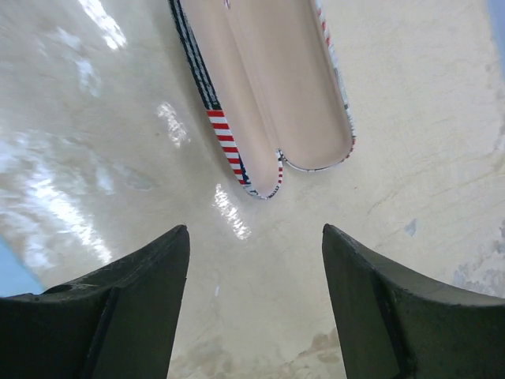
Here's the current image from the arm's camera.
How far does the camera sit from the light blue cloth at (x=18, y=280)?
Options: 15 in | 9 in | 25 in | 44 in
=> 9 in
How much lateral travel brings the tool tip in line with the light blue cloth at (x=18, y=280)?
Options: right: 7 in | left: 7 in
=> left: 7 in
